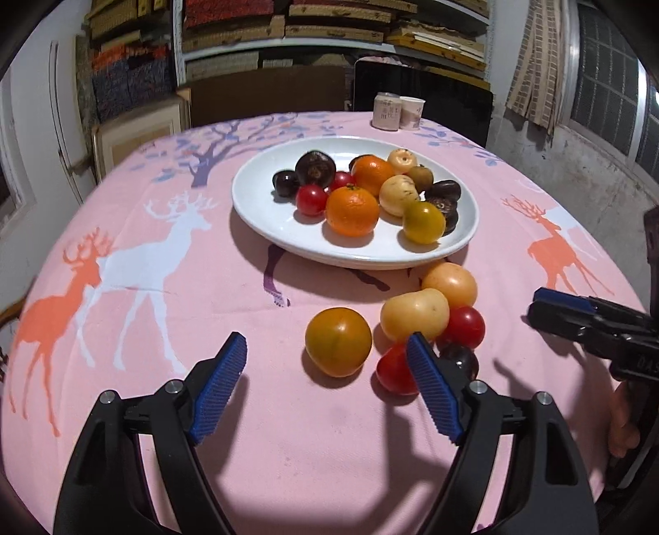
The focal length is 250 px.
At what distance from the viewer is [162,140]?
484 mm

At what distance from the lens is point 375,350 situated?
0.154m

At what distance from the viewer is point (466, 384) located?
73mm

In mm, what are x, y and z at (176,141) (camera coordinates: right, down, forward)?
(-347, -302, 459)

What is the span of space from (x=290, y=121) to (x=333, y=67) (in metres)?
0.890

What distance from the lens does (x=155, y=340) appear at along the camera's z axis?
0.468 feet

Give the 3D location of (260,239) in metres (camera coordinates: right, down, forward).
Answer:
(-0.060, -0.028, 0.223)

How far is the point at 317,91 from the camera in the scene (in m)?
1.102

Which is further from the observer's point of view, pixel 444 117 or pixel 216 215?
pixel 444 117

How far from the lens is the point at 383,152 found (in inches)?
12.87

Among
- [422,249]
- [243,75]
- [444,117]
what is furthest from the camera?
[444,117]

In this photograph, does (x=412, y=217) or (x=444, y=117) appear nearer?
(x=412, y=217)

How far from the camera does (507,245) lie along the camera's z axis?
0.237m

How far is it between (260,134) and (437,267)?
1.489 ft

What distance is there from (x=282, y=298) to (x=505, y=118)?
6.246 feet

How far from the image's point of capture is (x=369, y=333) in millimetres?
133

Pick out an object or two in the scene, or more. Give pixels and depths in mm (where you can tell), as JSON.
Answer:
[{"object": "counter", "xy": [288, 431], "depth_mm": 115}, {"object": "white plate", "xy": [263, 214]}]

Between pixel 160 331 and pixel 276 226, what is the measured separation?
0.132 metres
